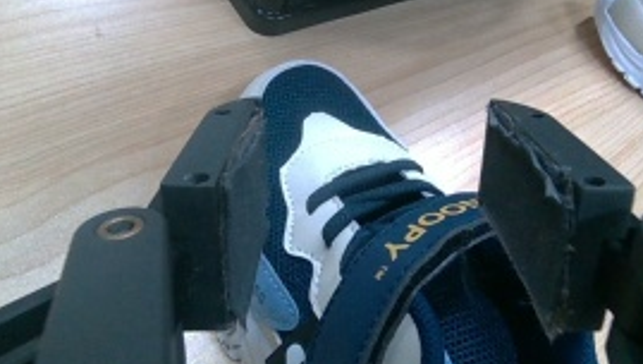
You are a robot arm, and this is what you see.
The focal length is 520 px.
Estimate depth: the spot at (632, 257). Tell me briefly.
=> About 72 mm.
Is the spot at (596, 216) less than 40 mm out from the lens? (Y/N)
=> N
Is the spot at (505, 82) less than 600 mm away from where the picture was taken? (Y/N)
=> Y
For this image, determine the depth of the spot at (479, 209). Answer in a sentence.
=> I'd estimate 135 mm.
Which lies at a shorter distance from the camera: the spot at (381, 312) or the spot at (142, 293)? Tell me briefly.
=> Going with the spot at (142, 293).
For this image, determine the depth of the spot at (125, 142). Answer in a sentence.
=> The spot at (125, 142) sits about 222 mm away.
